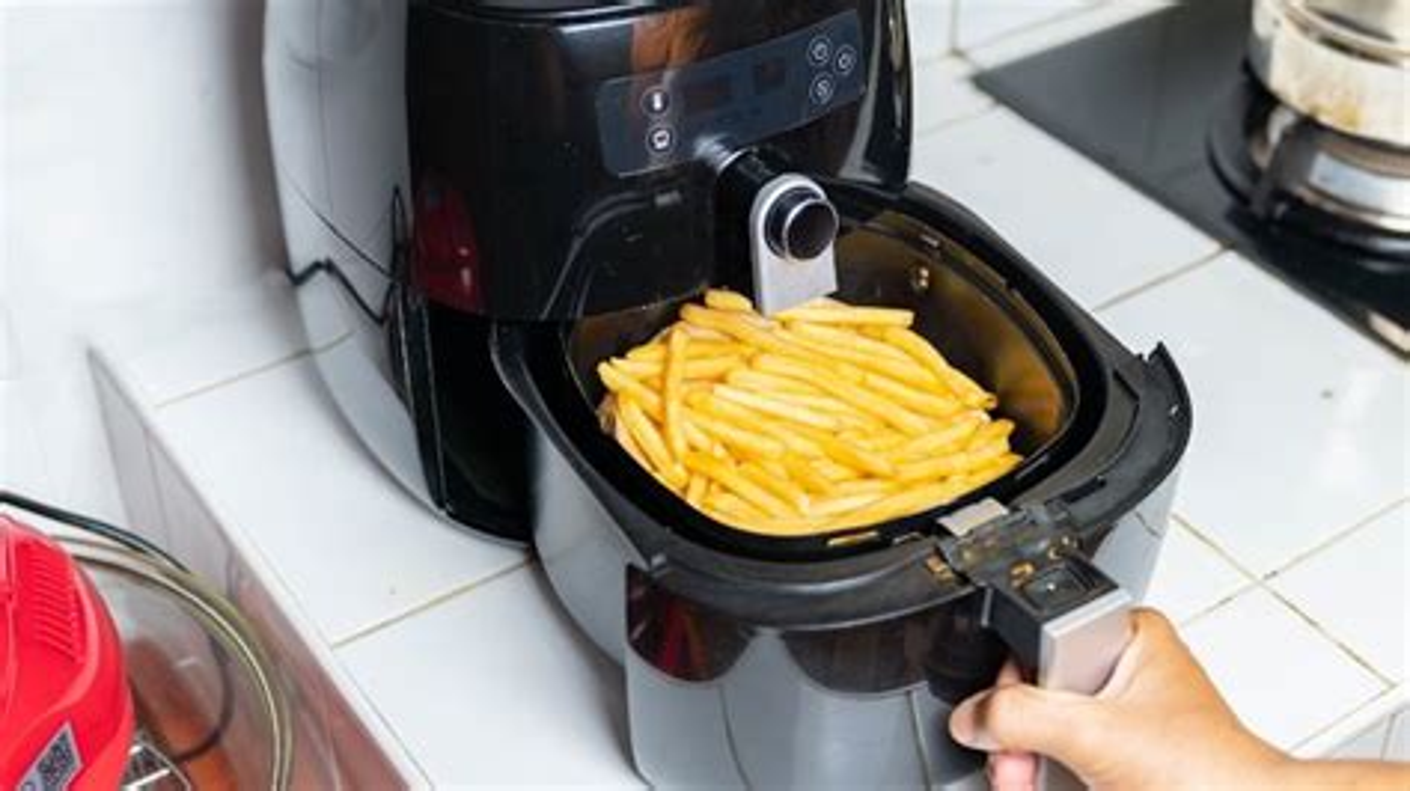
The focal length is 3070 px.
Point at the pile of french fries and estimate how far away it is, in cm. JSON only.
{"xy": [801, 417], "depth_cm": 128.0}
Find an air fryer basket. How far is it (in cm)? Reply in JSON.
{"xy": [864, 281], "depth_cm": 136.2}
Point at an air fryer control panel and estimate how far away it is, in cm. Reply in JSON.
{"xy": [730, 96], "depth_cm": 121.6}
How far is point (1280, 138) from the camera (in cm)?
164.9
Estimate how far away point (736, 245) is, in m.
1.240
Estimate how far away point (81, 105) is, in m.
1.475
